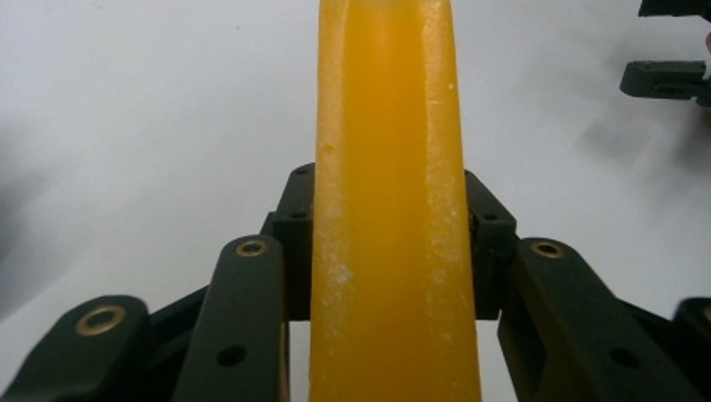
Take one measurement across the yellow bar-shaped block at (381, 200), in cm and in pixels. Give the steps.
True span ≈ 3.2 cm
Endpoints: (316, 200), (465, 200)
Span in pixels = 465 - 316 = 149 px
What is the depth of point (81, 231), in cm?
20.5
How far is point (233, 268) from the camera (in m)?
0.070
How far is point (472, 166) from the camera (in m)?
0.253
